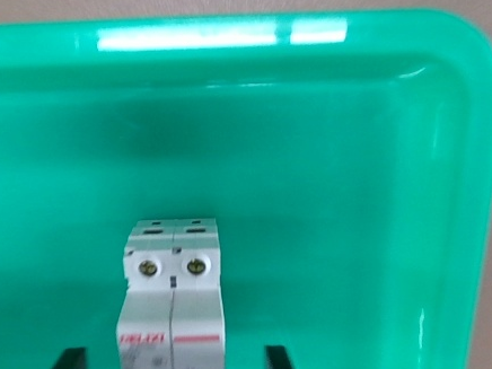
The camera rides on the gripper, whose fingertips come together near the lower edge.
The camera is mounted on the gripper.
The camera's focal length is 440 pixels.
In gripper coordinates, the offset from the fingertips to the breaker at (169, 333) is 0.1 centimetres to the left, 1.9 centimetres up and 1.6 centimetres back.
